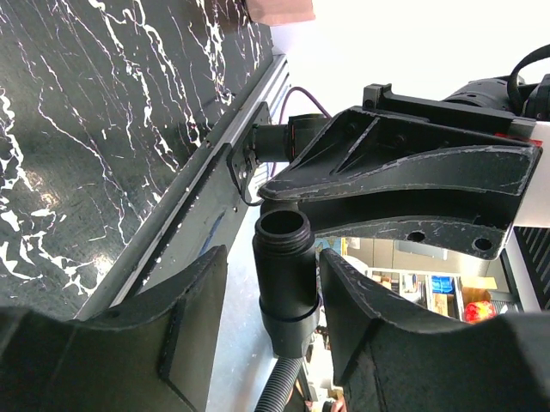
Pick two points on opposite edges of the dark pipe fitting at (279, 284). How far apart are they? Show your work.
Physical size ~ 2.2 cm
Opposite edges: (259, 286), (316, 281)
Apparent size = sqrt((316 - 259)**2 + (286 - 281)**2) = 57 px
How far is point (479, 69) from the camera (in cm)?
69.6
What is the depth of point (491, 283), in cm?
390.6
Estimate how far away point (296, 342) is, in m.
0.14
